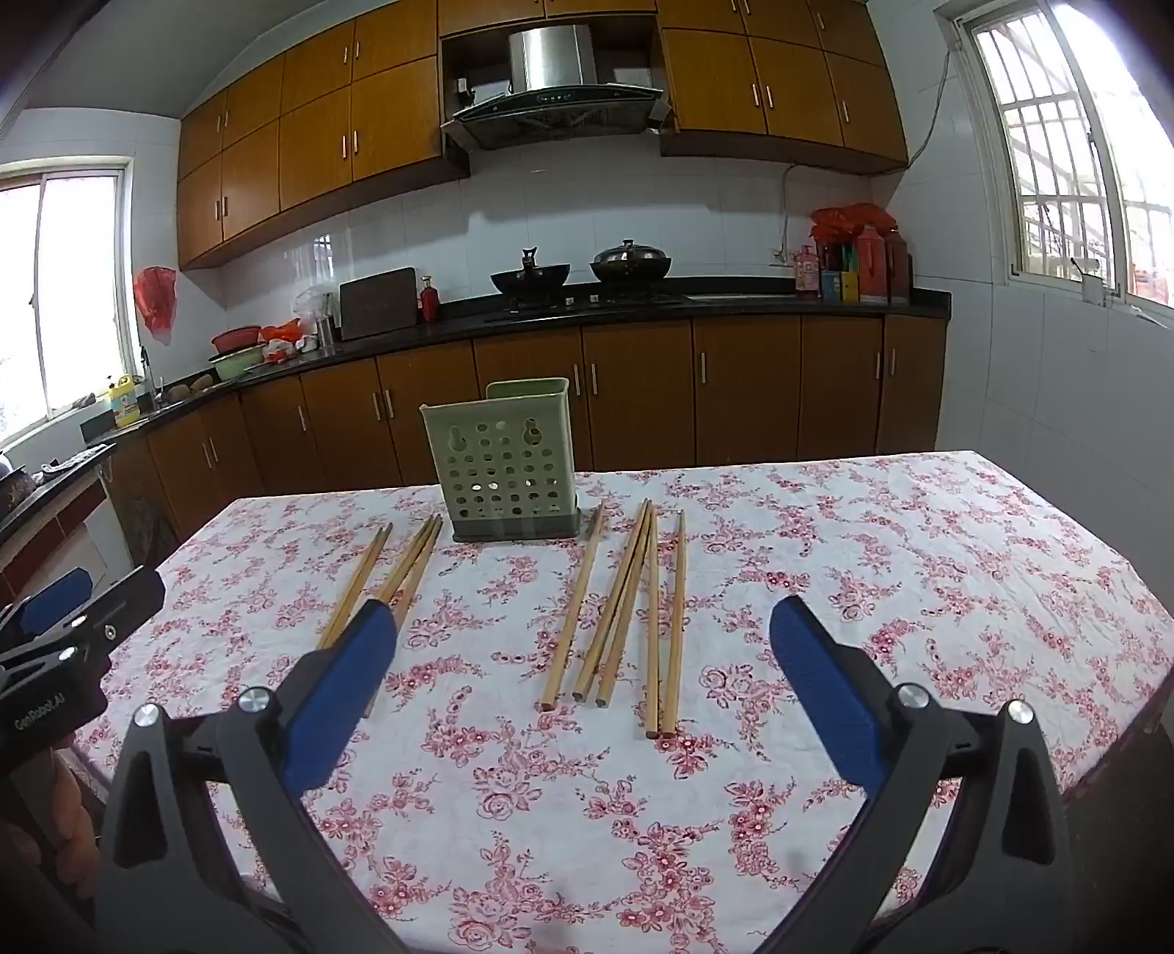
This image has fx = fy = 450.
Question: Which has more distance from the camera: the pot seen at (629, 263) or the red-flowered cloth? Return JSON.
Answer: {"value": "pot"}

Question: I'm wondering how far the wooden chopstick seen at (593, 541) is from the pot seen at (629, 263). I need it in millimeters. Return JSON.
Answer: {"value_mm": 1421}

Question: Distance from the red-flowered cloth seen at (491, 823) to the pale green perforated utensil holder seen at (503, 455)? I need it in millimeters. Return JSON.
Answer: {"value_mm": 301}

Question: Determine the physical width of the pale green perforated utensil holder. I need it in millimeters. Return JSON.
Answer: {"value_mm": 130}

